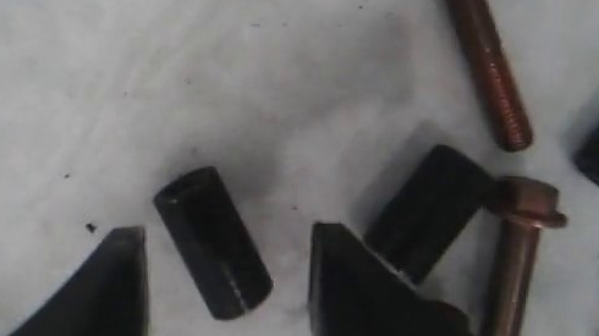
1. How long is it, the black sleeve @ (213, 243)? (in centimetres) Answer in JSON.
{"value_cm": 3.4}
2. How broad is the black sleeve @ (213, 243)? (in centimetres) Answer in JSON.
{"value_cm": 1.6}
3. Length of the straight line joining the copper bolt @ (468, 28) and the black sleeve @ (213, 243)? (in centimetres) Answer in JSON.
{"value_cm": 7.9}
